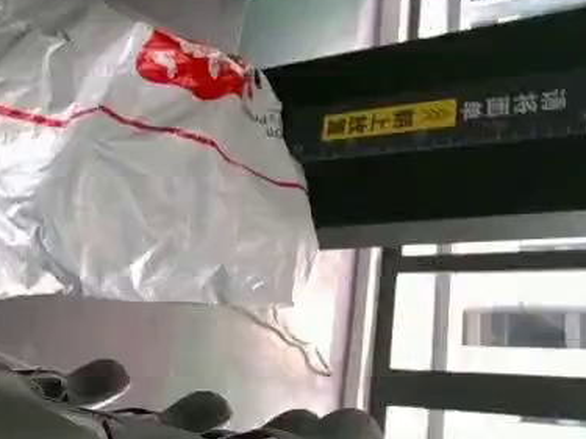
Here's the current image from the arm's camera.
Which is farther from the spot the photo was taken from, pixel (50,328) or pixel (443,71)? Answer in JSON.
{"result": "pixel (443,71)"}
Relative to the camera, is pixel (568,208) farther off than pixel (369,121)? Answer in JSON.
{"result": false}
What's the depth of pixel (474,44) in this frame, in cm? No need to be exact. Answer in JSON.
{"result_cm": 49}
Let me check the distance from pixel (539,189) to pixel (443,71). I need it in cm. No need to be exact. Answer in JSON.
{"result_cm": 11}
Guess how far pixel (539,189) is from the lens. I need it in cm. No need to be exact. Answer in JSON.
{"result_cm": 43}
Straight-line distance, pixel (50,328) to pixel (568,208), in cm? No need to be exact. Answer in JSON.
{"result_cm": 32}
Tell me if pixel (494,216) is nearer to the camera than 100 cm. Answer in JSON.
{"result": true}
